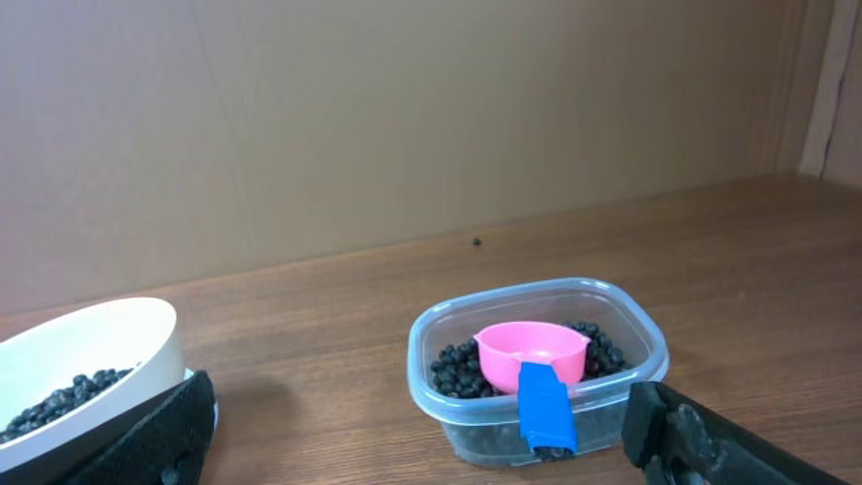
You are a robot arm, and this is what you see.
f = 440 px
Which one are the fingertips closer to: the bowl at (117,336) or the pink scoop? pink scoop
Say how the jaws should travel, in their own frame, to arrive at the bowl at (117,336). left: 27.5 cm, down: 16.4 cm, forward: 24.0 cm
